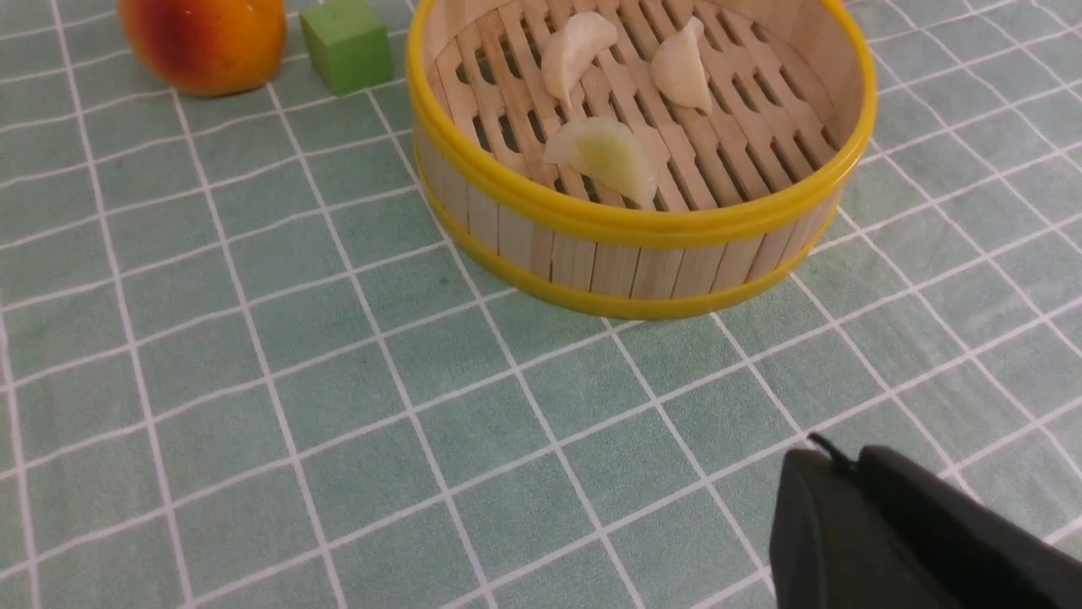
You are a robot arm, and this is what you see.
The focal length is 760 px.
The span of the dumpling near (595,145) from edge to edge is 0.03 metres.
Measured from the camera, the dumpling near (595,145) is 0.35 metres away.
The overall length of the dumpling near (595,145) works out to 0.05 metres.
